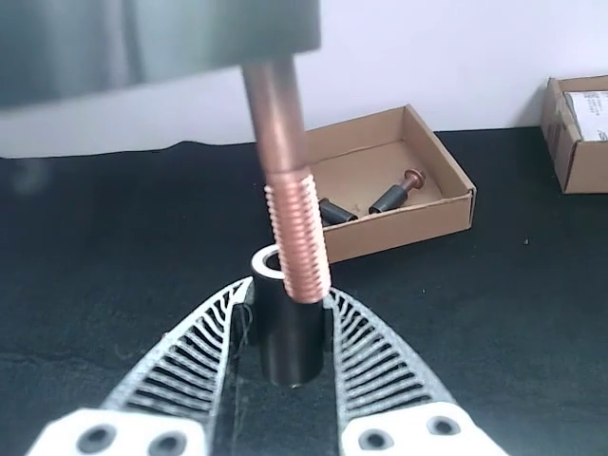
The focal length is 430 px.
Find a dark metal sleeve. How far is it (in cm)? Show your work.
Position in the image: (288, 325)
Edges: (255, 317), (323, 314)
Apparent size = √((323 - 255)² + (317 - 314)²) = 68 px
Real size ≈ 1.9 cm
Depth = focal length × real size / apparent size = 430 × 1.9 / 68 = 12.0 cm
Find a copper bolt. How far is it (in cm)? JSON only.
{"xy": [271, 85], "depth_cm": 7.7}
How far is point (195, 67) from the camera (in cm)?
6.2
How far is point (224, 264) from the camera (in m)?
0.380
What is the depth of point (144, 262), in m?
0.402
